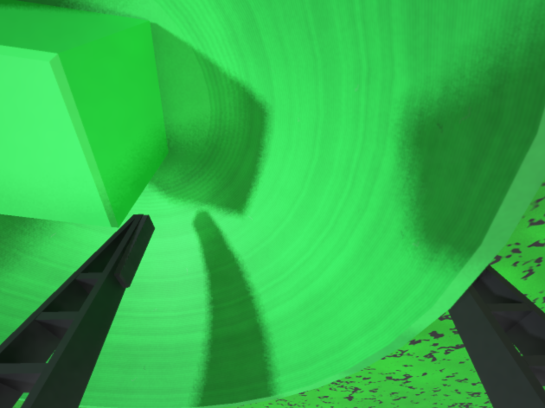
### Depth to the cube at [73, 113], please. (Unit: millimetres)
It's roughly 54 mm from the lens.

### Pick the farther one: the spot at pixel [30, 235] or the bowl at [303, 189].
The spot at pixel [30, 235] lies farther out.

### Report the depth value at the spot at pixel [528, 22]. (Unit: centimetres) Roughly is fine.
2 cm from the camera.

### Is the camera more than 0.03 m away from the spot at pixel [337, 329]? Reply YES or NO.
YES

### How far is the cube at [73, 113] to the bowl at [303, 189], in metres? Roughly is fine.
Around 0.06 m.

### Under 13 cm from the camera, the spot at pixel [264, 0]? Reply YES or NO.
YES

